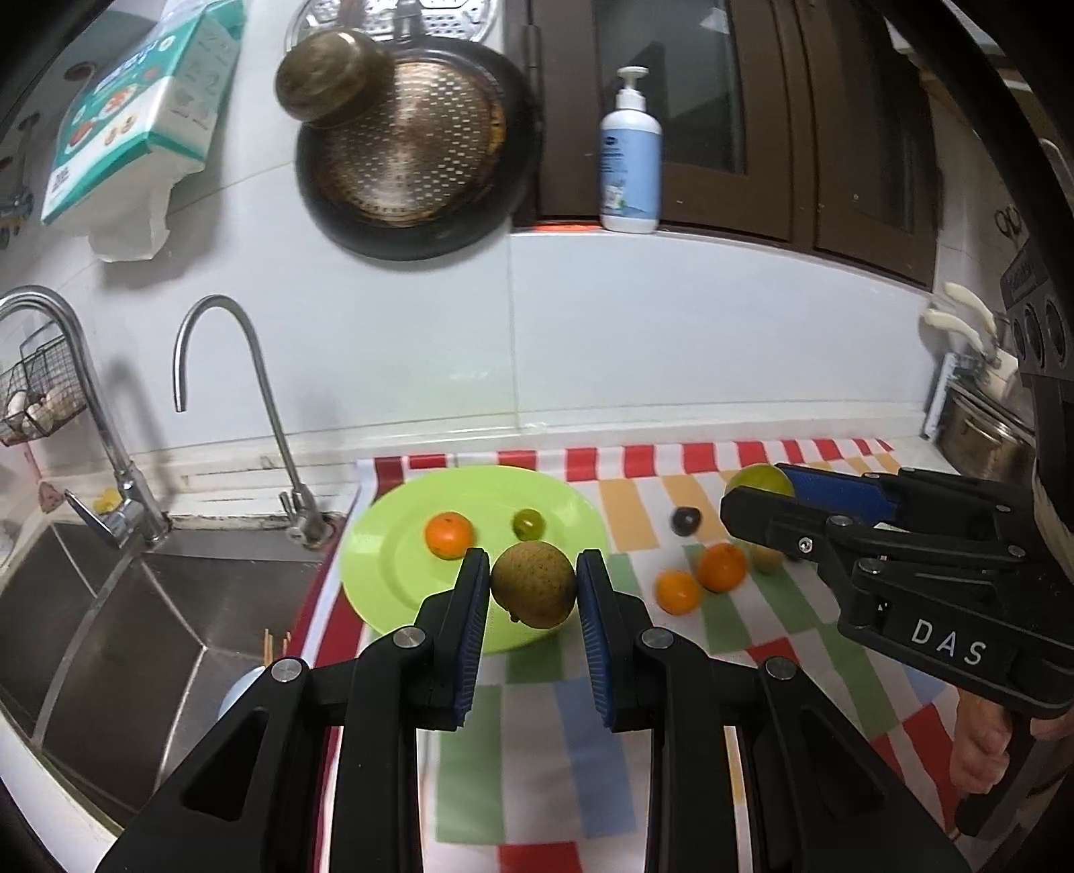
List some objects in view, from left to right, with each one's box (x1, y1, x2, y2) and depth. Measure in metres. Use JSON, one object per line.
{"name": "metal faucet", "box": [173, 294, 332, 548], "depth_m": 0.348}
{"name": "black frying pan", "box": [296, 0, 542, 261], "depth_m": 0.258}
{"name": "light green plate", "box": [341, 465, 607, 653], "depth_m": 0.312}
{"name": "orange fruit", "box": [424, 512, 475, 560], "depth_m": 0.317}
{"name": "orange fruit", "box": [654, 570, 701, 616], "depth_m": 0.266}
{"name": "dark purple fruit", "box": [671, 506, 702, 537], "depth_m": 0.342}
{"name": "orange fruit", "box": [697, 542, 747, 593], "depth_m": 0.278}

